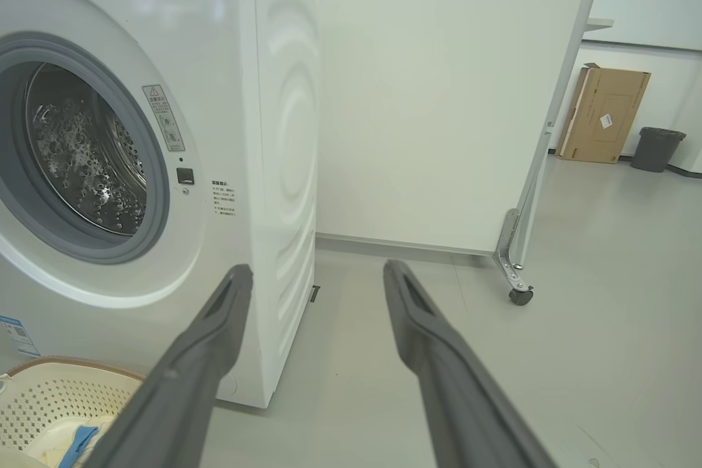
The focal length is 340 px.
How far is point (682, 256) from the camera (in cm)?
126.0
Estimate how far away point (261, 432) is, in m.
0.62
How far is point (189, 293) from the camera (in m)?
0.52
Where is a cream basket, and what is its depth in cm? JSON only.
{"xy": [60, 390], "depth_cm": 58.5}
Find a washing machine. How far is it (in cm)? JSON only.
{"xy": [183, 130], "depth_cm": 42.0}
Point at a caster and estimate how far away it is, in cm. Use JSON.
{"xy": [519, 298], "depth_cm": 96.8}
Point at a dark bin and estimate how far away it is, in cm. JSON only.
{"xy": [658, 142], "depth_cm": 241.9}
